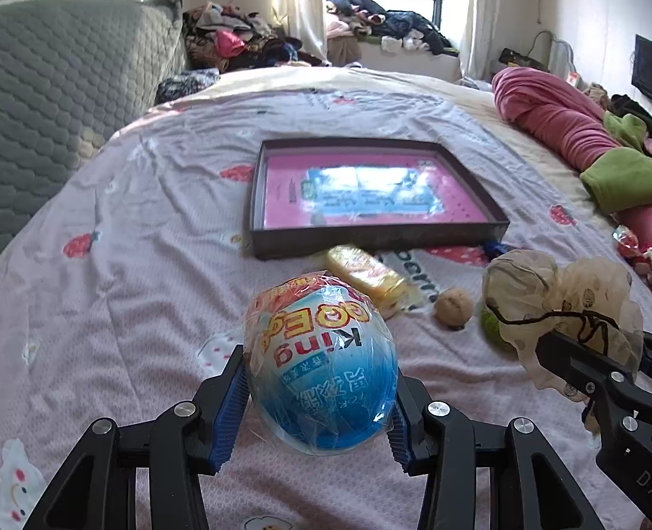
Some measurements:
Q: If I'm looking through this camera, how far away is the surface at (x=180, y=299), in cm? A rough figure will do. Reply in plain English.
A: The surface at (x=180, y=299) appears at a camera distance of 24 centimeters.
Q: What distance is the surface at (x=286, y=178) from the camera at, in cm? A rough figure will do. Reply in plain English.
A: The camera sees the surface at (x=286, y=178) at a depth of 40 centimeters.
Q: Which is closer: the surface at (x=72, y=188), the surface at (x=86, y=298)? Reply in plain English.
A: The nearer to the camera, of the surface at (x=72, y=188) and the surface at (x=86, y=298), is the surface at (x=86, y=298).
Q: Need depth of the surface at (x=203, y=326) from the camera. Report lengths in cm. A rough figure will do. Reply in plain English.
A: The camera sees the surface at (x=203, y=326) at a depth of 22 centimeters.
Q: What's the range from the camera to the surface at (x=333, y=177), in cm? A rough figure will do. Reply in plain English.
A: In camera coordinates, the surface at (x=333, y=177) has a depth of 40 centimeters.
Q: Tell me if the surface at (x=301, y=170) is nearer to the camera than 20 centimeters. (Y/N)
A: N
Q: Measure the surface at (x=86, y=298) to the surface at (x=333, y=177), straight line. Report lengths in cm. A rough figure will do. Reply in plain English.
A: The 3D distance between the surface at (x=86, y=298) and the surface at (x=333, y=177) comes to 35 centimeters.
